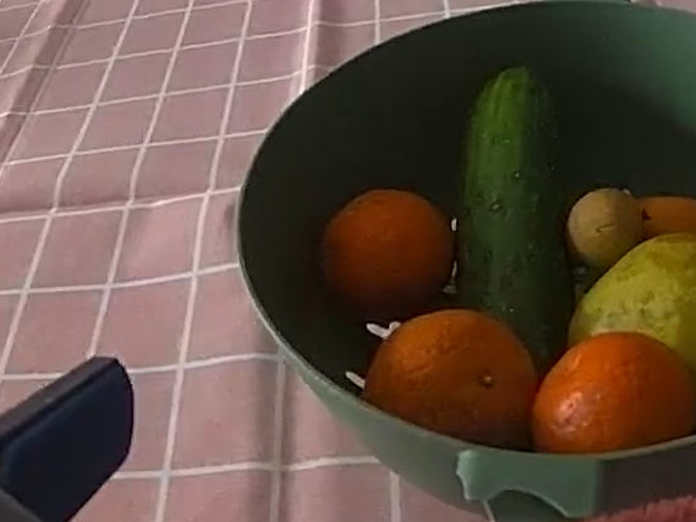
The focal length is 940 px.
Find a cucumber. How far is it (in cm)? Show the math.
Position in the image: (515, 272)
Edge pixels: (456, 227), (564, 217)
Size in pixels = sqrt((564 - 456)**2 + (227 - 217)**2) = 108 px
Physical size ~ 3.5 cm
Distance = focal length * physical size / size in pixels = 940 * 3.5 / 108 = 30.5 cm
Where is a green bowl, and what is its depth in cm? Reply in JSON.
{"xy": [674, 103], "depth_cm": 33.9}
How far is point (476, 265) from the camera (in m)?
0.289
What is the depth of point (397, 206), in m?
0.302
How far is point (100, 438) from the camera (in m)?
0.114
